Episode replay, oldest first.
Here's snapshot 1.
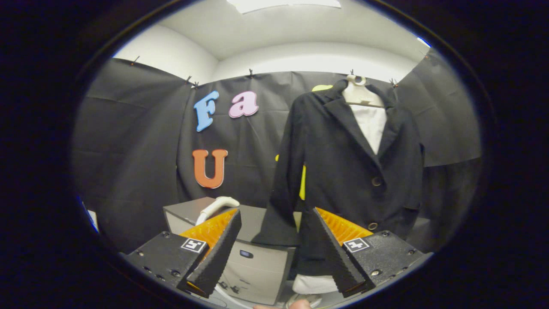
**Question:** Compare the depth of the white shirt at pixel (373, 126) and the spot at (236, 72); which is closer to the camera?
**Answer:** the white shirt at pixel (373, 126)

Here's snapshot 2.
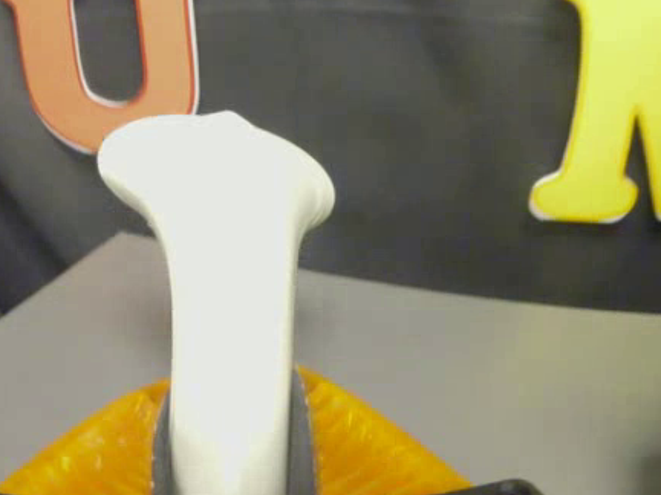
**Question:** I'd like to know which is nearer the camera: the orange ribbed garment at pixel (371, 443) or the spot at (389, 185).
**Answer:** the orange ribbed garment at pixel (371, 443)

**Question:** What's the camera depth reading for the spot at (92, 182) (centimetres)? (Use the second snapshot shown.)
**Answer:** around 61.0 cm

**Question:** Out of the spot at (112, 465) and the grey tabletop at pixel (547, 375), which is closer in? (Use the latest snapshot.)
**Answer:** the spot at (112, 465)

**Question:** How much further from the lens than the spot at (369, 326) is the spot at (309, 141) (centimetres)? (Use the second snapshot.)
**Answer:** around 22.2 cm

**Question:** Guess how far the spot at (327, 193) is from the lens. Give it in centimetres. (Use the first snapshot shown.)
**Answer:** around 28.6 cm

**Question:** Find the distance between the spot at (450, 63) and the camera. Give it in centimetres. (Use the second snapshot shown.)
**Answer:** around 47.9 cm

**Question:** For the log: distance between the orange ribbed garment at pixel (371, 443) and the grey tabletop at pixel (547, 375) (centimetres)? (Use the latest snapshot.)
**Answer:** around 21.9 cm

